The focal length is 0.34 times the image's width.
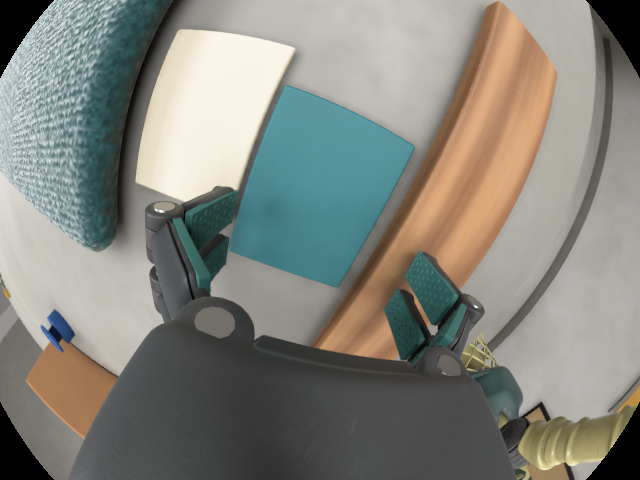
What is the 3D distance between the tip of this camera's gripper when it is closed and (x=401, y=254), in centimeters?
5.5

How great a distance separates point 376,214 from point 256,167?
0.083 metres

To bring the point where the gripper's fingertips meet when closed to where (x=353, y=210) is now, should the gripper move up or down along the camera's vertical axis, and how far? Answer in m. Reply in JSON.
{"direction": "up", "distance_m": 0.030}

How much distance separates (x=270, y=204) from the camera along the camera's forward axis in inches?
5.29

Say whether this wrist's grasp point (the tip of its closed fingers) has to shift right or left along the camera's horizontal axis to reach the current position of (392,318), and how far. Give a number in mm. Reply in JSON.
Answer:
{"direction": "right", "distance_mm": 47}

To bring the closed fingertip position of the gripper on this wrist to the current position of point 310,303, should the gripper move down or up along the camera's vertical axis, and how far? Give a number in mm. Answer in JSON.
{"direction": "down", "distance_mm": 44}

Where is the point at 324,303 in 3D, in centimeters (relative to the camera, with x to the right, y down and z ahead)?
(0.4, 5.5, 18.1)

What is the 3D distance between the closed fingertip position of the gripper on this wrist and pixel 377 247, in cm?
4.8

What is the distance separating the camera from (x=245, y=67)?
0.094 metres

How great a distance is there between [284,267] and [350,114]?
11.3 cm

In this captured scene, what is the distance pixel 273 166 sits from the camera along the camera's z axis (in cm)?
12.3

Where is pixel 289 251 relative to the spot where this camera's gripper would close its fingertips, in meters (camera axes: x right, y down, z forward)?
(-0.021, -0.003, 0.022)

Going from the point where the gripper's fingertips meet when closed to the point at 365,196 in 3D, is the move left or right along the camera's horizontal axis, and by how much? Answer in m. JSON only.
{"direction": "right", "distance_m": 0.029}

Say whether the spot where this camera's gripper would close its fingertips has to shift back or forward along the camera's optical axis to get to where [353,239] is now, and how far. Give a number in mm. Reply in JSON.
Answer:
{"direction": "forward", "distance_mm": 19}

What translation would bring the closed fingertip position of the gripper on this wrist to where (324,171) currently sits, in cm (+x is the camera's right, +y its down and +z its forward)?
(0.3, -5.2, -0.2)

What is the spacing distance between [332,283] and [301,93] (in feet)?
0.440

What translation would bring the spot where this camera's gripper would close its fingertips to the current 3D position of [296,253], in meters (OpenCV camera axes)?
(-0.017, -0.001, 0.023)

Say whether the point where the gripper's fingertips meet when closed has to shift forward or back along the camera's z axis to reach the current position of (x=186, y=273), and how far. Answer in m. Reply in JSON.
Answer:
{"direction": "back", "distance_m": 0.083}

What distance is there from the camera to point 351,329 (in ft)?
0.558

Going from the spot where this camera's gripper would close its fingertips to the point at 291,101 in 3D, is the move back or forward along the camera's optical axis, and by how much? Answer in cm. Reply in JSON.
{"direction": "back", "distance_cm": 2.3}
